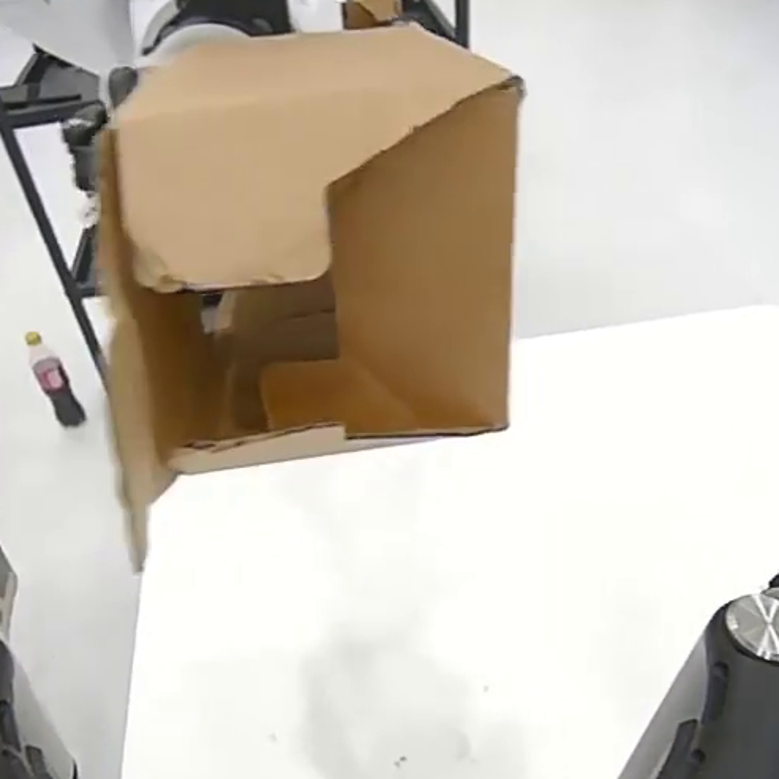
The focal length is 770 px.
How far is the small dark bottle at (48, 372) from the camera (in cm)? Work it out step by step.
True size ~ 24.4 cm
Opposite edges: (28, 331), (76, 427)
Size in pixels = sqrt((76 - 28)**2 + (427 - 331)**2) = 107 px
Depth = focal length * true size / size in pixels = 770 * 24.4 / 107 = 175.6 cm
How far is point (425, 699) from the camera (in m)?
0.451
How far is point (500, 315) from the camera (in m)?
0.174
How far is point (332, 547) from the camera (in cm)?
53.8
